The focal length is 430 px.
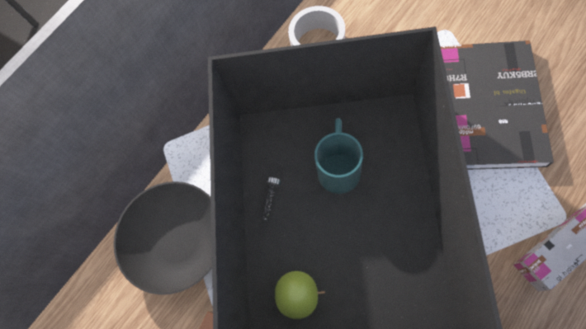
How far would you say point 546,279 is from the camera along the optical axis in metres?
0.565

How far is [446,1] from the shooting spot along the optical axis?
2.533 feet

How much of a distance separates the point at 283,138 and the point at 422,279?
30.7 cm

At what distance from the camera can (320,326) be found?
61.0 cm

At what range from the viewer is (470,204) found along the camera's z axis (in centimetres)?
47.9

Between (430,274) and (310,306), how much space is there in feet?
0.597

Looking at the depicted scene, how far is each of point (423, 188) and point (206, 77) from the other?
59.8cm

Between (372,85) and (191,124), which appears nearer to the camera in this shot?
(372,85)

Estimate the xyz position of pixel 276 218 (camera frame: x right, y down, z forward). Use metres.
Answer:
(-0.025, 0.083, 0.670)

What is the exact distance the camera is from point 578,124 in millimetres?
670

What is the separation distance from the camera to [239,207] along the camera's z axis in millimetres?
650

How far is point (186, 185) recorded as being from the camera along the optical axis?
26.17 inches

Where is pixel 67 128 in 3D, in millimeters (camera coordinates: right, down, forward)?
(-395, -63, 761)

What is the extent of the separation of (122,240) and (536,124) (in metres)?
0.651

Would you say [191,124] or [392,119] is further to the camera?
[191,124]

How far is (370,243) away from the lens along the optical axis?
25.24 inches

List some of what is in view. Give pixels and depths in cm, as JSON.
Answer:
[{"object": "bowl", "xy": [165, 238], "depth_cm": 67.8}, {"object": "book", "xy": [498, 105], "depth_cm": 67.2}, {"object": "box", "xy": [581, 235], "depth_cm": 57.9}, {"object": "bolt", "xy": [270, 195], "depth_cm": 66.8}]

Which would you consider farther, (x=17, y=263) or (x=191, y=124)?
(x=191, y=124)
